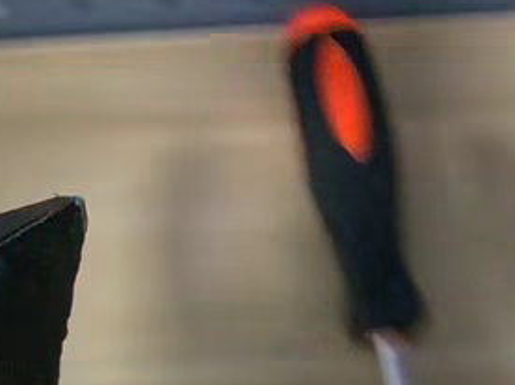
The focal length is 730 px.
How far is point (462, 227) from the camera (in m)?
0.18
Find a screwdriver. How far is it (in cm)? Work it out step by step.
Pixel: (346, 129)
Edges: (347, 308), (418, 294)
Apparent size = sqrt((418 - 347)^2 + (308 - 294)^2) = 72 px
Physical size: about 1.6 cm
Depth = focal length * physical size / apparent size = 730 * 1.6 / 72 = 16.2 cm
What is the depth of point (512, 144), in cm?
19.0
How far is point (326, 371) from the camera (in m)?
0.16
